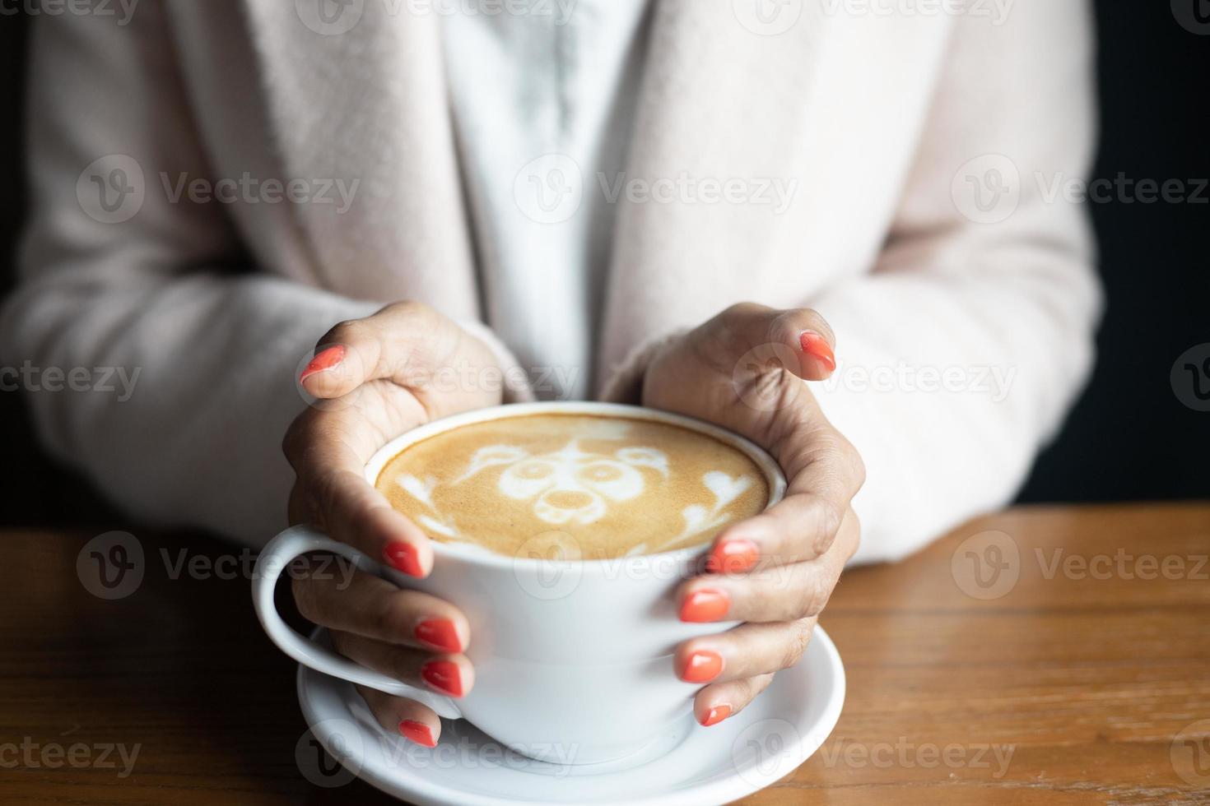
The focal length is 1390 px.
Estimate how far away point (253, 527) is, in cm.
49.8
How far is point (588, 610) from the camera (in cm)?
33.1
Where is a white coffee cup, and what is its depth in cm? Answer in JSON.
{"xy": [538, 623], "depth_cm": 33.4}
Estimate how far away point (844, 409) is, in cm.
47.8
